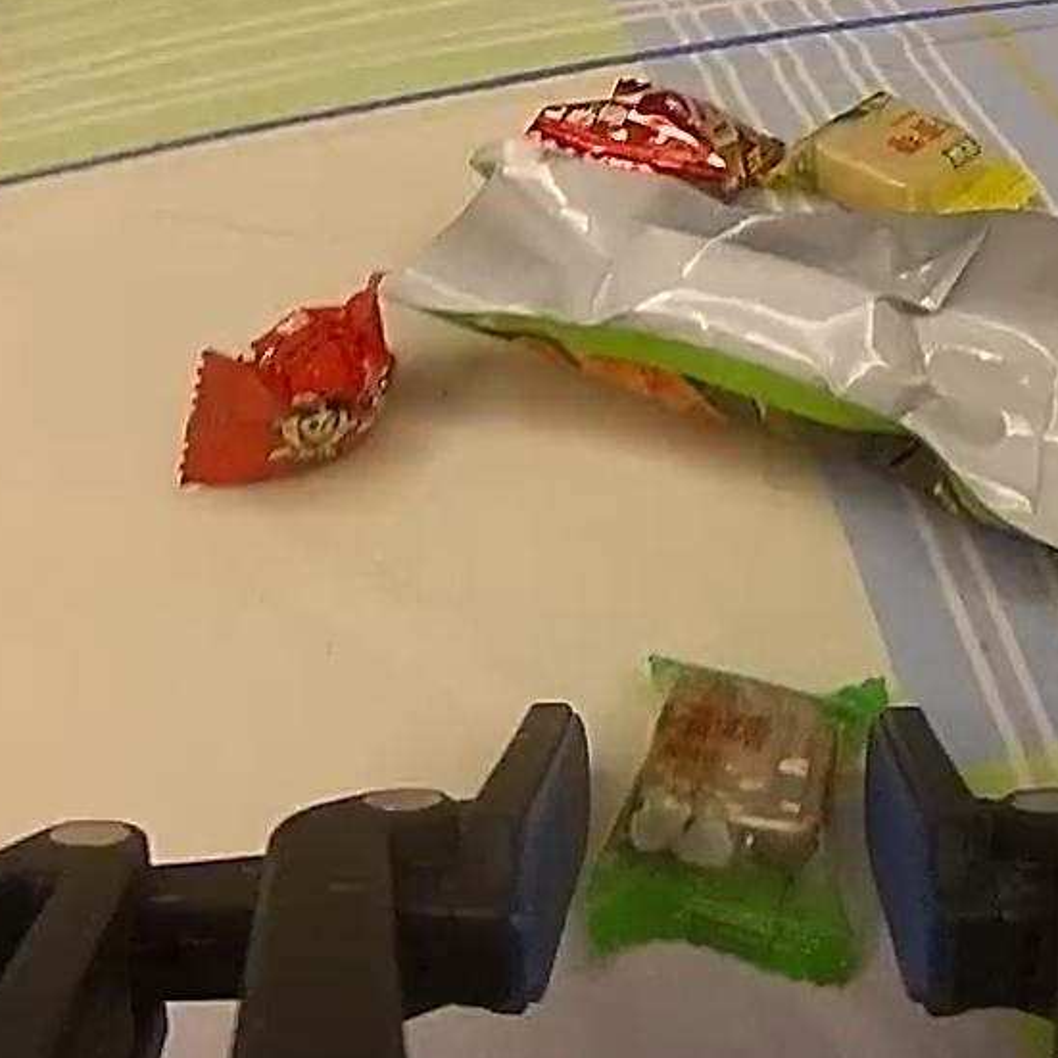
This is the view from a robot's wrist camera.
Does a tool sliding straight from the red-wrapped snack to the red candy at x=292, y=396 move toward the image's left edge?
yes
If the red candy at x=292, y=396 slid steadily rightward across the picture while the silver snack pouch stayed put, would their side-to-side gap shrink at first?
yes
Seen through the back of a slide of this image, which side holds the silver snack pouch, right or left?
left
In a pixel editor, which arrow, left or right, would you hold to drag a marker placed on the red-wrapped snack over to the yellow candy at x=897, y=156?
right
